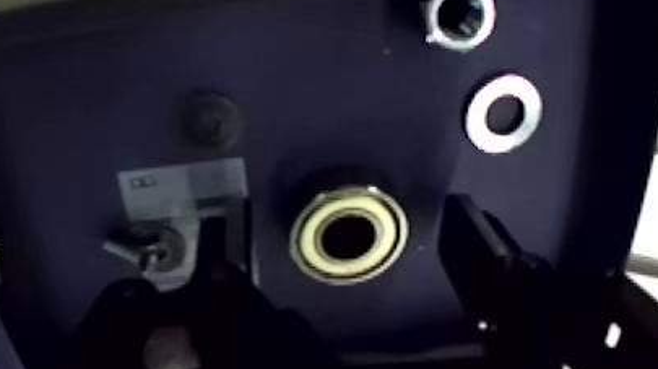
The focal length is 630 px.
[request] Give me the range from the camera to the dark matte tray near [43, 121]. (Unit: cm) Roughly is fine.
[reply] 16
[request] Depth estimate for the round metal bearing near [348, 234], please. (Unit: cm) Roughly is fine.
[reply] 18
[request] Depth difference? point [486, 202] vs. point [265, 116]. (Unit: cm) Roughly is fine.
[reply] 3
[request] From where this photo was taken, how far away is point [70, 286], in cm? Roughly is fine.
[reply] 18
